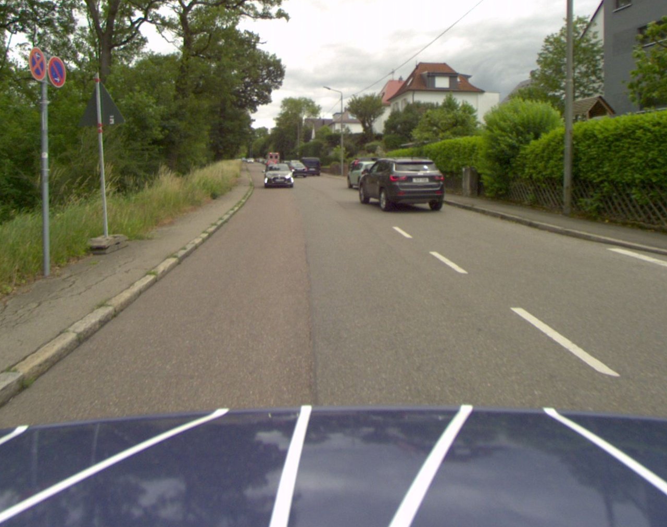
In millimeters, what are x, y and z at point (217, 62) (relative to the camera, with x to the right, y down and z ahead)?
(-7299, -12397, 27509)

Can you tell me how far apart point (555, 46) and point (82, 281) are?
88.8ft

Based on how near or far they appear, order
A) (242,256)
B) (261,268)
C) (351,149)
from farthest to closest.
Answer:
(351,149), (242,256), (261,268)

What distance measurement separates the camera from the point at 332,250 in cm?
913

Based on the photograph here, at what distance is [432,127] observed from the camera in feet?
85.9

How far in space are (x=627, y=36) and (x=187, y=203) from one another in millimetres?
20875

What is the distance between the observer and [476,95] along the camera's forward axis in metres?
55.1

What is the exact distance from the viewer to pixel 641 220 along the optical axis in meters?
10.1

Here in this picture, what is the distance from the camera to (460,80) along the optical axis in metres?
55.5

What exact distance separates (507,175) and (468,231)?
5.39 metres

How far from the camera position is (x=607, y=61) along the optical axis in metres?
22.0

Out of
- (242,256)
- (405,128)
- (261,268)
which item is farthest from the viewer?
(405,128)

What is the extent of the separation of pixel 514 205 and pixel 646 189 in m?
5.15

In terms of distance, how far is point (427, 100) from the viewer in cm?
4916

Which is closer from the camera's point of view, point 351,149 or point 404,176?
point 404,176

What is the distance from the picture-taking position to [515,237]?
10.3 metres

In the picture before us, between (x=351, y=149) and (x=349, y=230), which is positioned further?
(x=351, y=149)

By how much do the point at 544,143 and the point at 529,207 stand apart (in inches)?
74.2

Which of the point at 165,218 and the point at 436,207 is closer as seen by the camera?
the point at 165,218

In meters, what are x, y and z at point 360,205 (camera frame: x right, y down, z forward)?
(0.92, -2.05, 16.80)

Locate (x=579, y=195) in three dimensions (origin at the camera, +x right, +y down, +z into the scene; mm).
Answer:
(6034, -1725, 11958)

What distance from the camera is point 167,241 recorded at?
31.2 feet

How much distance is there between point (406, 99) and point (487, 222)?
4830 centimetres
